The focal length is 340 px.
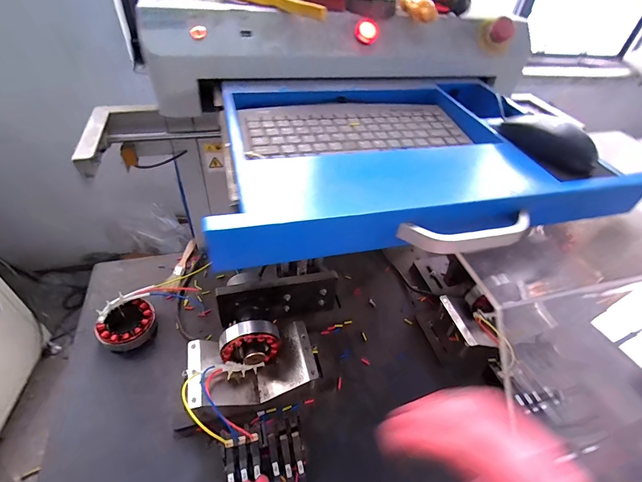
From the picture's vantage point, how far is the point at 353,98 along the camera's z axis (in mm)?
501

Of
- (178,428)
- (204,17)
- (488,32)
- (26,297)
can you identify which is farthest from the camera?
(26,297)

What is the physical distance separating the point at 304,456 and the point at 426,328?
306 mm

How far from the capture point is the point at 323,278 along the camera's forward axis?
22.25 inches

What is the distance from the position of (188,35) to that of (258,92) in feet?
0.35

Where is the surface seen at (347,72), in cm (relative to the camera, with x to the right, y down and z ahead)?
(3.8, -24.6, 49.6)

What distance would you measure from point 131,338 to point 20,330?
0.94m

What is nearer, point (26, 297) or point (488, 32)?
point (488, 32)

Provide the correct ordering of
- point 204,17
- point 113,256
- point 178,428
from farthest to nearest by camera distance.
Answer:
point 113,256, point 178,428, point 204,17

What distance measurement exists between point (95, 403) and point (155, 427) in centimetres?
10.4

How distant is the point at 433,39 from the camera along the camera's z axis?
1.714 ft

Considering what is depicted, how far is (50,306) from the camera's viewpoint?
4.796 feet

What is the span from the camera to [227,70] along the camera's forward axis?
0.46 m

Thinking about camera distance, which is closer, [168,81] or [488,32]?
[168,81]

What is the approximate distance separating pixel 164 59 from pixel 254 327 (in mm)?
382

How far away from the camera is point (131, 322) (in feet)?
2.00

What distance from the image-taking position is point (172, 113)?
1.582ft

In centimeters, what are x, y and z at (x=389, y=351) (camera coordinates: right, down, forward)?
(12.1, 19.6, 60.5)

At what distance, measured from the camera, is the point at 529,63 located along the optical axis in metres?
1.49

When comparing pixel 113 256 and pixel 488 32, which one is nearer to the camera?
pixel 488 32

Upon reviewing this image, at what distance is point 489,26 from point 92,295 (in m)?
0.82

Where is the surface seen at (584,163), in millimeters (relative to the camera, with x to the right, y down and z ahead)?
(286, -85, 369)

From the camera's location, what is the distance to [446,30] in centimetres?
53.0
